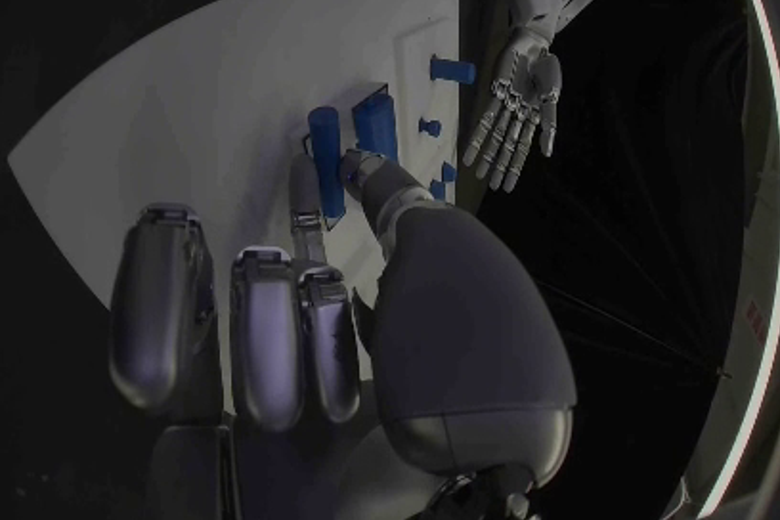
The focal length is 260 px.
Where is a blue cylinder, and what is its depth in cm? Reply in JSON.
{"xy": [375, 119], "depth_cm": 15.4}
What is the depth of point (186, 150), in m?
0.099
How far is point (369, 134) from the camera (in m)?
0.159
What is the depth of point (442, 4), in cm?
23.7
